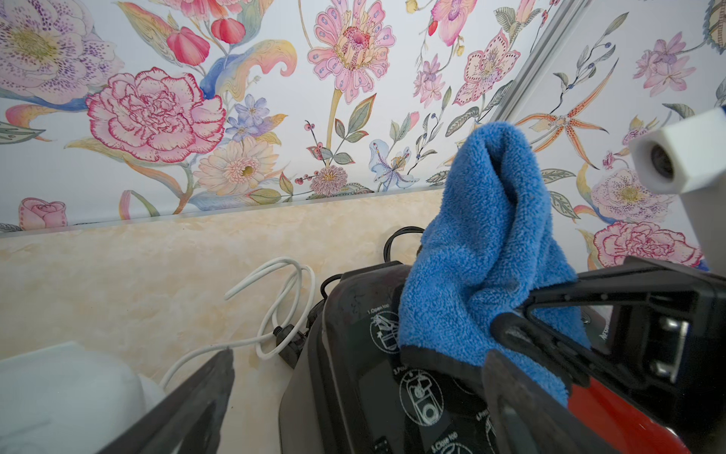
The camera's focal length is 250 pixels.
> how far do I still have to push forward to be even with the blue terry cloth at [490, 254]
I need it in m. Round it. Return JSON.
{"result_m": 0.04}
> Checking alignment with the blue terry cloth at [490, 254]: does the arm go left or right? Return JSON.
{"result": "right"}
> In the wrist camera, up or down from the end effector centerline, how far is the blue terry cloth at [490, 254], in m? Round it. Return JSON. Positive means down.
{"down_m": -0.02}
